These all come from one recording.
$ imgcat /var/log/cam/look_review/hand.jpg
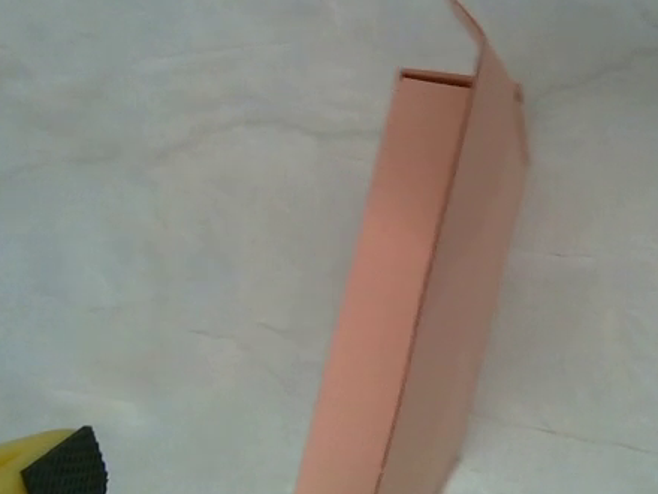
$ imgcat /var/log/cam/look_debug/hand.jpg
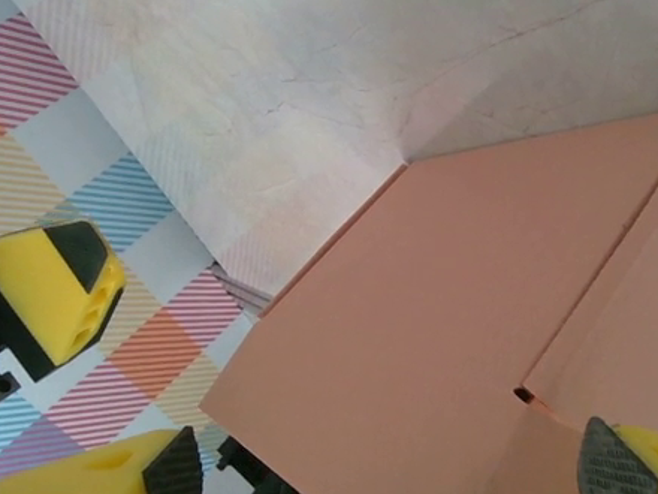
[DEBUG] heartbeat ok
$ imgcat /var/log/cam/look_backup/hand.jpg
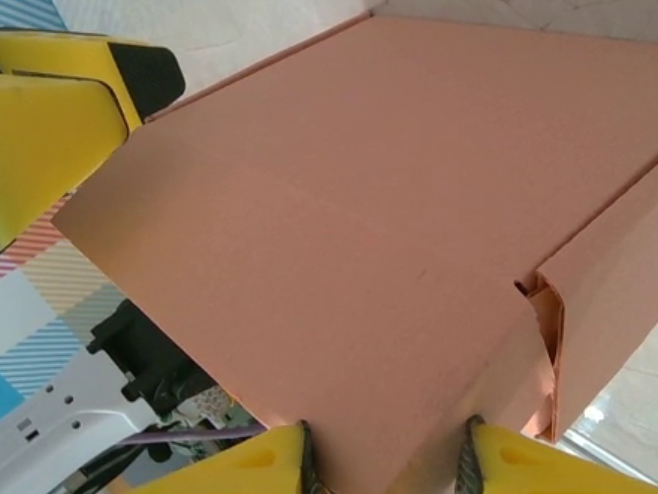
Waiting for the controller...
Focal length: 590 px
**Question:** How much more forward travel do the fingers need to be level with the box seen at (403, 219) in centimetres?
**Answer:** 4.1

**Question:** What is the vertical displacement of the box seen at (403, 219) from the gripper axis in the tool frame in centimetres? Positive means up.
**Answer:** 2.2

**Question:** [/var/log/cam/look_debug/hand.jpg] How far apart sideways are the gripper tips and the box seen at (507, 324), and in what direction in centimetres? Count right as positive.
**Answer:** 2.8

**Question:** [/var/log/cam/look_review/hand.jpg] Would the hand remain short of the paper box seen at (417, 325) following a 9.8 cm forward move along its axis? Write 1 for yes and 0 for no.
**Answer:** 0

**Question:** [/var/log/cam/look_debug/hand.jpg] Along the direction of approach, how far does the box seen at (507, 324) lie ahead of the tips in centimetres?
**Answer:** 4.8

